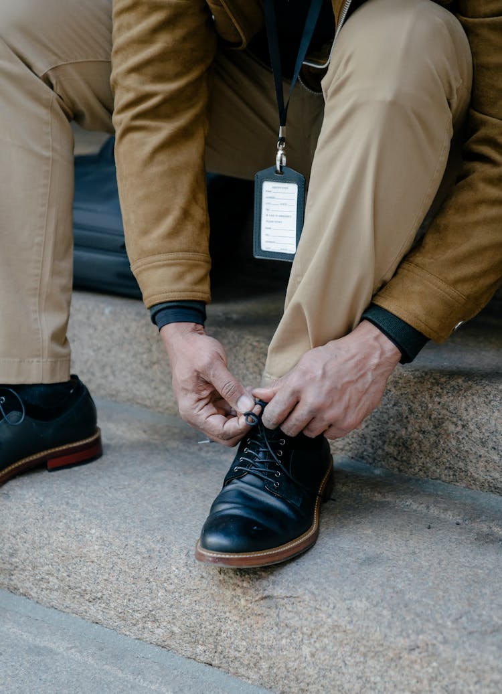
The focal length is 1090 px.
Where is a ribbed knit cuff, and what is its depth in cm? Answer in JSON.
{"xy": [396, 332], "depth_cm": 117.5}
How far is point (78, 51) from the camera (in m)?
1.422
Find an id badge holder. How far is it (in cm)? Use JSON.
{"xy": [278, 213], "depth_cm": 132.9}
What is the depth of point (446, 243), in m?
1.183
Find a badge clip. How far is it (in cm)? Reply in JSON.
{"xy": [281, 150], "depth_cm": 130.6}
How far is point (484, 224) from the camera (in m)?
1.183
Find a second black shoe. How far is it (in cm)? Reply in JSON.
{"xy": [267, 500], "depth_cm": 118.7}
